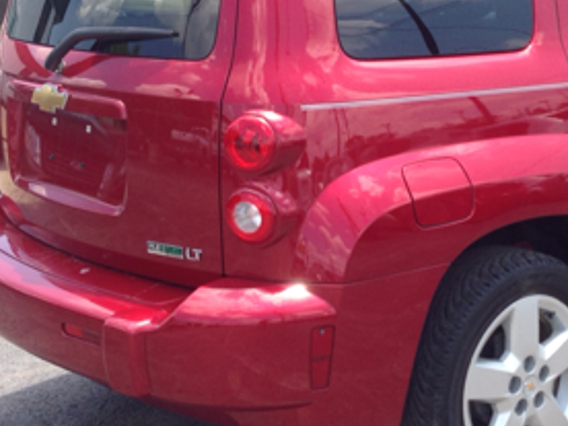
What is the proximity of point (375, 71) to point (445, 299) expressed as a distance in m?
0.63

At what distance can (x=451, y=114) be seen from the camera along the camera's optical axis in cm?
312

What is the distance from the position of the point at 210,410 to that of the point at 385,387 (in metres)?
0.44

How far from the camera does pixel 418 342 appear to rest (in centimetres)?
312

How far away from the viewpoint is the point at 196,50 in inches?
122

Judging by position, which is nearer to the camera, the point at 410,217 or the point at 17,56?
the point at 410,217

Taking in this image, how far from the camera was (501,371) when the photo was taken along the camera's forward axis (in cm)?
326

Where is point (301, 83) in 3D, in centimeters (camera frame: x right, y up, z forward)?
(4, 32, 295)

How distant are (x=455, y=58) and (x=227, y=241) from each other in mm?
785

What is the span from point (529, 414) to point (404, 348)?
519 mm

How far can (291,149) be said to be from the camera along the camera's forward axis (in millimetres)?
2926

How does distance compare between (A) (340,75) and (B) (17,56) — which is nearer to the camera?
(A) (340,75)

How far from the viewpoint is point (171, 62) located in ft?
10.3

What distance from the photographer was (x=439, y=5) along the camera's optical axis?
3.21 m

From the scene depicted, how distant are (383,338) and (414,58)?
731mm

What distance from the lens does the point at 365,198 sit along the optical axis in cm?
294

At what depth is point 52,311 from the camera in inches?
130

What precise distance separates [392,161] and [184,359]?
0.70 m

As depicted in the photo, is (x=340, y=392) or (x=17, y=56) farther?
(x=17, y=56)

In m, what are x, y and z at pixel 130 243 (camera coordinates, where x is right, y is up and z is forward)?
(-0.41, -0.08, 3.30)

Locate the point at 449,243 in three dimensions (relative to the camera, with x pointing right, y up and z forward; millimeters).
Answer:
(422, -80, 3060)
